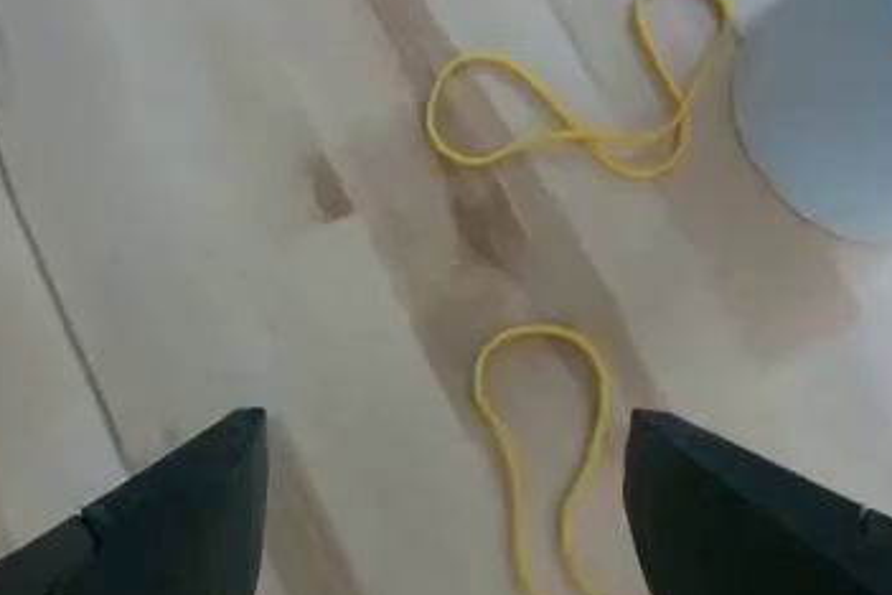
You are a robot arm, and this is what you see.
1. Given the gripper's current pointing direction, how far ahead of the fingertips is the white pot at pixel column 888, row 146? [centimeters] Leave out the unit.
12.0
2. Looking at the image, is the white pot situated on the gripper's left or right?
right
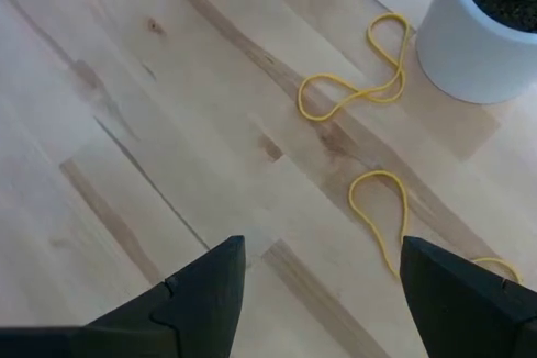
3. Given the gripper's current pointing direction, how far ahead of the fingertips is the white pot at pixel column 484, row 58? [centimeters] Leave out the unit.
14.1
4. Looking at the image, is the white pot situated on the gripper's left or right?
right
